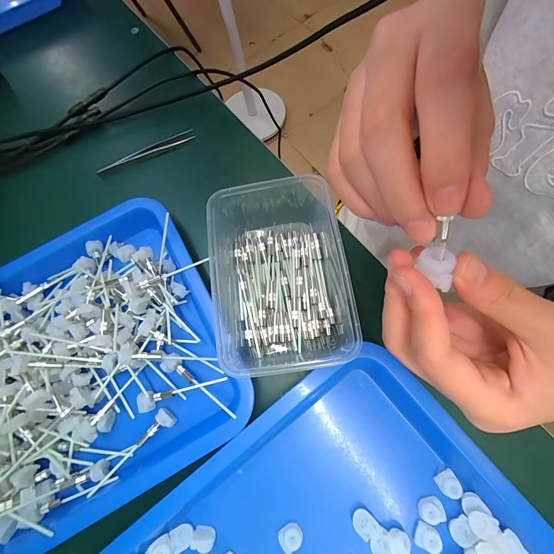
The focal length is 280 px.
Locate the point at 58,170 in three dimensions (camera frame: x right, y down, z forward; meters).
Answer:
(-0.308, -0.151, 0.389)

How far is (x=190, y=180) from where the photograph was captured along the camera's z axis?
0.36m

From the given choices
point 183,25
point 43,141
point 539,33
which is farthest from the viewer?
point 183,25

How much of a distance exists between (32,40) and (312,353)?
66.7cm

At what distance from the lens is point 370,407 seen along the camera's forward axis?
0.25 m

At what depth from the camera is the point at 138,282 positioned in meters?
0.27

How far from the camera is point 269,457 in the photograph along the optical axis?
0.25m

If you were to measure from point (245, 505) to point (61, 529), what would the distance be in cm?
14.8

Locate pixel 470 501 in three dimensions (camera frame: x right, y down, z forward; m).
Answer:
(0.154, 0.178, 0.219)

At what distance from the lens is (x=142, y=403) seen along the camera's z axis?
0.26 m

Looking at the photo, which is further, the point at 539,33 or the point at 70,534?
the point at 70,534

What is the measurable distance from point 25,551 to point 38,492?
39mm

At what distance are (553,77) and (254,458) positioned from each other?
1.123ft

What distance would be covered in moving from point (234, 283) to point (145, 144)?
27.7 centimetres

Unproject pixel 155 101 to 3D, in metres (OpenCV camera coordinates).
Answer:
(-0.161, -0.232, 0.364)

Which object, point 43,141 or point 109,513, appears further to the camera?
point 43,141

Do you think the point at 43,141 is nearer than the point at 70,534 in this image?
No

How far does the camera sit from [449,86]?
83 mm

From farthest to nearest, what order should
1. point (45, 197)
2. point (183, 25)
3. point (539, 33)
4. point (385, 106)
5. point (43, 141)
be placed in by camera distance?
point (183, 25) > point (45, 197) > point (43, 141) > point (539, 33) > point (385, 106)

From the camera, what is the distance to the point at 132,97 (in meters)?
0.37

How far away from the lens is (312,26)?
5.075 ft

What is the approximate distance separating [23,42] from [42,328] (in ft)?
1.65

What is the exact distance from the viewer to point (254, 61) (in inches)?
57.12
